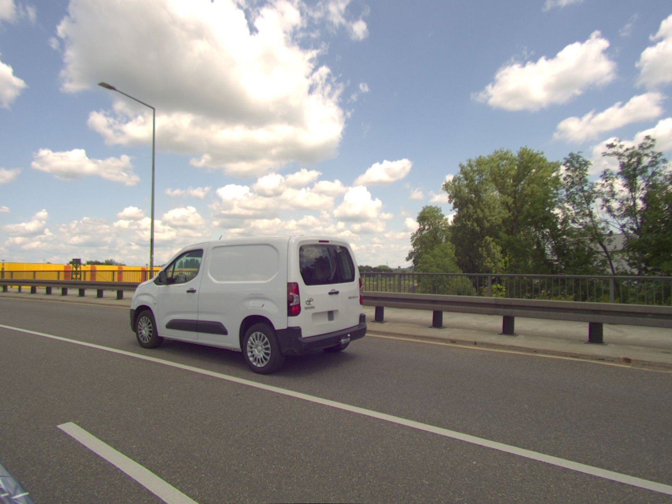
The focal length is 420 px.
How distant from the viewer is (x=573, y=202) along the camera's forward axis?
35.0m

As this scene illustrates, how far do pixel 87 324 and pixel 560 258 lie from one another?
36011 mm

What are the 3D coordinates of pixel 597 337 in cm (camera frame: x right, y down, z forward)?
(448, 142, 741)

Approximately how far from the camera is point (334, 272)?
15.6 feet

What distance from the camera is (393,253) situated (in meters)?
4.96

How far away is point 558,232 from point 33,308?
3433cm

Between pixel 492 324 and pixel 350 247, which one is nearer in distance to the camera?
pixel 350 247

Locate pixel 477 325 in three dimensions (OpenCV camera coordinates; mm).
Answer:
(2895, 1469, 8723)

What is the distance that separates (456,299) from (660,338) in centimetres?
334

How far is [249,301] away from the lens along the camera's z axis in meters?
5.45

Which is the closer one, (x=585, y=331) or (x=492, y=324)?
(x=585, y=331)

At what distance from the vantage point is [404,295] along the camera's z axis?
16.6 ft

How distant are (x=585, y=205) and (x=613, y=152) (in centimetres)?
560

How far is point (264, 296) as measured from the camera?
5298 mm

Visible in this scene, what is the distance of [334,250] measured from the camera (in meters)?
4.81

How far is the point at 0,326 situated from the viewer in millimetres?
9667

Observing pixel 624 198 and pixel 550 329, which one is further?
pixel 624 198

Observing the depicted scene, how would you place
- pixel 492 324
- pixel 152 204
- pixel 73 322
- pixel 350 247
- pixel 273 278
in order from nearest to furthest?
pixel 350 247 < pixel 273 278 < pixel 492 324 < pixel 73 322 < pixel 152 204

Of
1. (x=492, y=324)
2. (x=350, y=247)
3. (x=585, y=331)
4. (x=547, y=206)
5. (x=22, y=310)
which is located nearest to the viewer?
(x=350, y=247)

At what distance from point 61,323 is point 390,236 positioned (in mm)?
9150

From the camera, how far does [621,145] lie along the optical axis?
33147mm

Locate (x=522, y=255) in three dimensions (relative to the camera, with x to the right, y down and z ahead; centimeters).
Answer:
(1556, 24, 3576)

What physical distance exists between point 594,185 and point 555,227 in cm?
421
